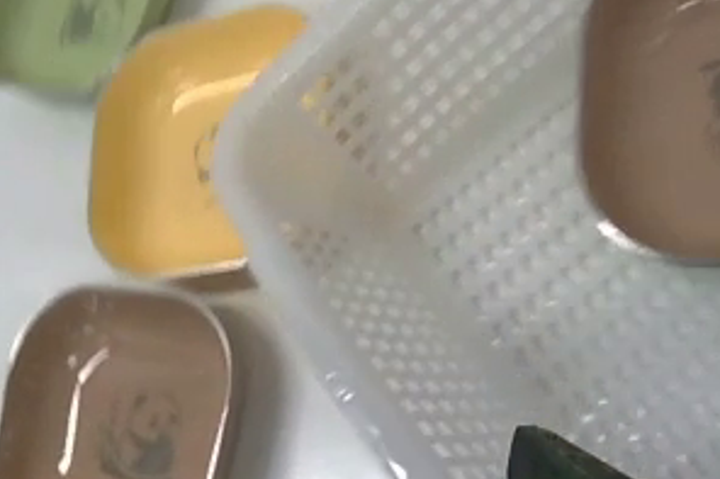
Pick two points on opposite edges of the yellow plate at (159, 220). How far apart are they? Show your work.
Real size ≈ 14.3 cm
Edges: (146, 276), (212, 19)
Size in pixels = √((212 − 146)² + (276 − 19)²) = 265 px
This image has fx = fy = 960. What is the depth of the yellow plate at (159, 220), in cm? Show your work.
Distance from the camera = focal length × real size / size in pixels = 960 × 14.3 / 265 = 51.8 cm
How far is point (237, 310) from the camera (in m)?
0.499
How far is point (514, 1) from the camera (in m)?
0.401
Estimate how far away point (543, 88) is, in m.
0.437
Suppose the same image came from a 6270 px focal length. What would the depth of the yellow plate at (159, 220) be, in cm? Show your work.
Distance from the camera = focal length × real size / size in pixels = 6270 × 14.3 / 265 = 338.3 cm
